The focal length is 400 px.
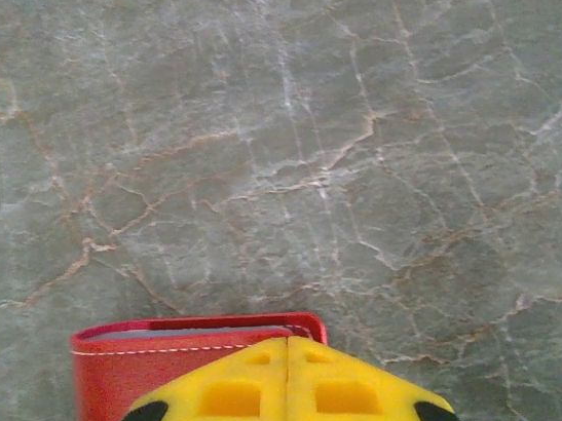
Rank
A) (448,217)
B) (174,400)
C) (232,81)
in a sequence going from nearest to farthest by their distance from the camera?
1. (174,400)
2. (448,217)
3. (232,81)

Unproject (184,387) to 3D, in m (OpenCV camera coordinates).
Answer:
(-0.017, 0.030, 0.069)

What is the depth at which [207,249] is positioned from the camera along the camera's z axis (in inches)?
4.96

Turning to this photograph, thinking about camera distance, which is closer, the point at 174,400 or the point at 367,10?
the point at 174,400

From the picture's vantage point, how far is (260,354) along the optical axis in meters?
0.082

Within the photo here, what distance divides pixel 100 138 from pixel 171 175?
0.033 m

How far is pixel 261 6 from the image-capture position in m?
0.123

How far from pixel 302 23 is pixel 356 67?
22 millimetres

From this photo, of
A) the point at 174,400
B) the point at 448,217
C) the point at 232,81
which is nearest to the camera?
the point at 174,400

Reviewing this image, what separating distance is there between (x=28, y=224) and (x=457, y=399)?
15.6 centimetres

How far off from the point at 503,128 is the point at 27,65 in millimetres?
170

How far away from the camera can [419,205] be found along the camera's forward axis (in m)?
0.104

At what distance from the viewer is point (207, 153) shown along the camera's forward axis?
0.127 metres

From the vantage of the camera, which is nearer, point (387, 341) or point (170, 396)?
point (170, 396)

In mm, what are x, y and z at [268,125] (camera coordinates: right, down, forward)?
(-4, -25, 120)

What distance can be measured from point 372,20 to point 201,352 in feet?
0.331

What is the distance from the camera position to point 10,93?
0.160 m

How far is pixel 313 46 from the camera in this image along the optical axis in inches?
4.57

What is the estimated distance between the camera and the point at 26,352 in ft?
0.498

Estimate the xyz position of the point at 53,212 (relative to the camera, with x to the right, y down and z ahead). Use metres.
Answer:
(-0.084, 0.001, 0.149)

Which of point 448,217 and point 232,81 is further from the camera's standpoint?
point 232,81

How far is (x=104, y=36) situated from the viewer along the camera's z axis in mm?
144

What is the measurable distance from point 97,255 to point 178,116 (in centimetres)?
5.6
